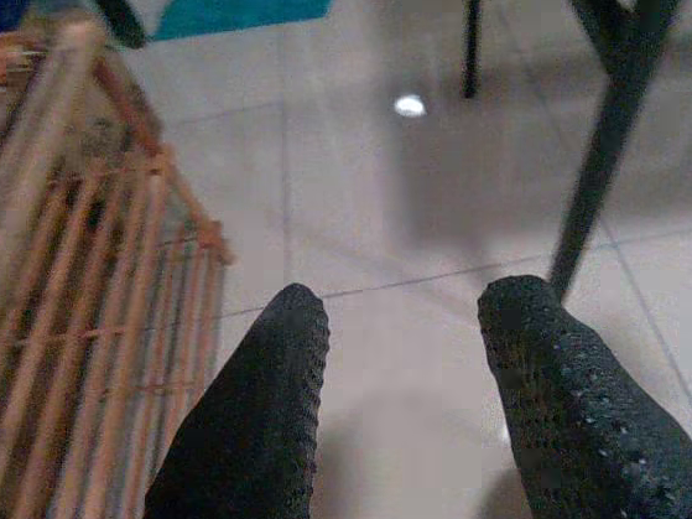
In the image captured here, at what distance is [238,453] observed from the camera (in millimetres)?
61

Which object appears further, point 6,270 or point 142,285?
point 142,285

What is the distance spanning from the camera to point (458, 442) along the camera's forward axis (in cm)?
66.4

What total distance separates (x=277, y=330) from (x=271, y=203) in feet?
2.88

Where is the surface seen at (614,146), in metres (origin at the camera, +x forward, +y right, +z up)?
(0.386, 0.211, 0.089)

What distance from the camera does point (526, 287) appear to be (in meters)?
0.09

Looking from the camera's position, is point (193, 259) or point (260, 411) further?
point (193, 259)

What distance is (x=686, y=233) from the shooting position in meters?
0.77

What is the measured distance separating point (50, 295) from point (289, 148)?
540 mm

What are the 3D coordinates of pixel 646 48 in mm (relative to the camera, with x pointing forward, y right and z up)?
(317, 195, 136)

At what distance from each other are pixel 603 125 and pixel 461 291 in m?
0.43

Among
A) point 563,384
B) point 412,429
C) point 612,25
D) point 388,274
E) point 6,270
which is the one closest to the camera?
point 563,384

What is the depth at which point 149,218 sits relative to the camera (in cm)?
66.9

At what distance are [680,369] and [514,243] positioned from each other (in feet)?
0.97

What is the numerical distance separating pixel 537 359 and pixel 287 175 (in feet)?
3.03

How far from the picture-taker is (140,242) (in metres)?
0.65

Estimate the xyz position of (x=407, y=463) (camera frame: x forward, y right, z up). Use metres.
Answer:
(0.664, 0.083, -0.274)

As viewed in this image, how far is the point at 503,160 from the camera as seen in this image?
0.89m

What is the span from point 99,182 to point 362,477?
554 mm

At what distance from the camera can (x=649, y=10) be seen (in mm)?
300

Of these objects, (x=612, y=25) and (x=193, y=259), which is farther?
(x=193, y=259)

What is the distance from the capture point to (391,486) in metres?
0.65

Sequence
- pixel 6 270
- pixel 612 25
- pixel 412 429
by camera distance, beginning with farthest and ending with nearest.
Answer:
pixel 412 429
pixel 6 270
pixel 612 25
